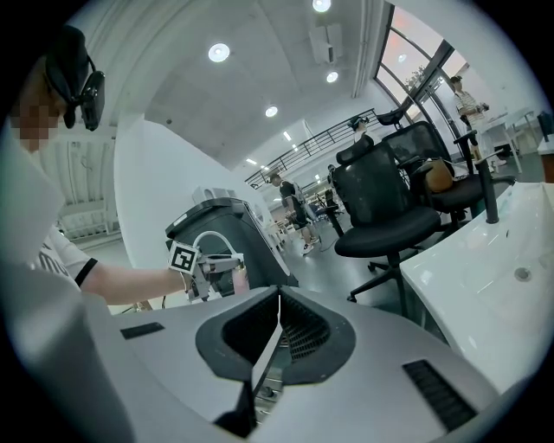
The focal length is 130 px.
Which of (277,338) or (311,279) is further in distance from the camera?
(311,279)

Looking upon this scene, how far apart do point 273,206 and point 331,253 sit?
366.5 cm

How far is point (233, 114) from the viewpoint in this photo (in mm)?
4093

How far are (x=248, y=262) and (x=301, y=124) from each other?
255.01 inches

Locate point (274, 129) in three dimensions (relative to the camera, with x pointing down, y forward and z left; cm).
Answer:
(-428.5, 527.2, 22.7)

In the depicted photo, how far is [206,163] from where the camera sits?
8.688 feet

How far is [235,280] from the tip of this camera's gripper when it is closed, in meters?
0.33

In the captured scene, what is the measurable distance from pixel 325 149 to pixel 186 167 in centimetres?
498.6

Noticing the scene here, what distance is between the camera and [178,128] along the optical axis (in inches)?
135.80

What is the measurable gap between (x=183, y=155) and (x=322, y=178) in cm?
489.7

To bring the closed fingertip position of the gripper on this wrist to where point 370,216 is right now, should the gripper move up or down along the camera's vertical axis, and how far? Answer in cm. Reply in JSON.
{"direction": "up", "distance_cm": 9.5}

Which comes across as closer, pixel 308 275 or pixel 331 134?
pixel 308 275

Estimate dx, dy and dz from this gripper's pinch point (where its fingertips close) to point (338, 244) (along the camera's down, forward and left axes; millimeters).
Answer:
(66, 558, -321)

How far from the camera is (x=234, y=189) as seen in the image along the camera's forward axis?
3.22 meters

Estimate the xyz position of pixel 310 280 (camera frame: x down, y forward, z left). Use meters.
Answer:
(0.665, 1.390, -0.346)

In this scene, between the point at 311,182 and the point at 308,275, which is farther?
the point at 311,182

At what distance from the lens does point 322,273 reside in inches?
55.51

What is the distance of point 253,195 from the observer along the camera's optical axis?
13.381 feet

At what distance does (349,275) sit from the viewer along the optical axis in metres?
1.11

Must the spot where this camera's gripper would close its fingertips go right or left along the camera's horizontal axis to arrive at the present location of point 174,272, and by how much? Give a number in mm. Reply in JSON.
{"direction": "left", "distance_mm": 259}

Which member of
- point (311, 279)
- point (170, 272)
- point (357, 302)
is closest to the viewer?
point (170, 272)

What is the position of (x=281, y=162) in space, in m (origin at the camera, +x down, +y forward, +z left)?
(-2.748, 5.651, -0.091)

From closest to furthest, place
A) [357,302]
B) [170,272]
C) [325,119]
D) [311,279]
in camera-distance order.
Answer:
[170,272]
[357,302]
[311,279]
[325,119]

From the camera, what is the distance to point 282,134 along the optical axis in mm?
5299

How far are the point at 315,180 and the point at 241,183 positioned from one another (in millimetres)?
3112

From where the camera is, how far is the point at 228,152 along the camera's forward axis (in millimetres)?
5606

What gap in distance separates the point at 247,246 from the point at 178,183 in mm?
1872
